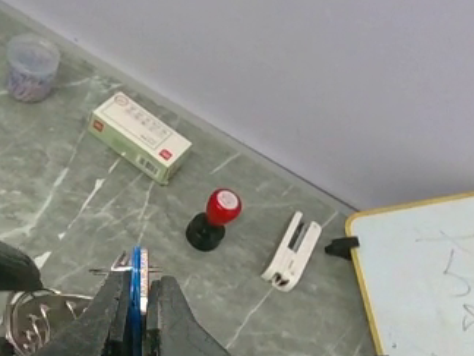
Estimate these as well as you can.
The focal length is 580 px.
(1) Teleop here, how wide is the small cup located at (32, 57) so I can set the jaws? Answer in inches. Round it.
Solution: 2 in
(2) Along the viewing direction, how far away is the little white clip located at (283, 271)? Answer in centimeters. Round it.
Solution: 63 cm
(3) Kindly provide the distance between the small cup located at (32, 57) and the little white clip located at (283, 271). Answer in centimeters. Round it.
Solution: 37 cm
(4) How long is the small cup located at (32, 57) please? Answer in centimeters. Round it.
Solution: 8 cm
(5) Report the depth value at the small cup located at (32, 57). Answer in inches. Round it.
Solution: 26 in
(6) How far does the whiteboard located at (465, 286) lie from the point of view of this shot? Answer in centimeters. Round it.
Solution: 63 cm
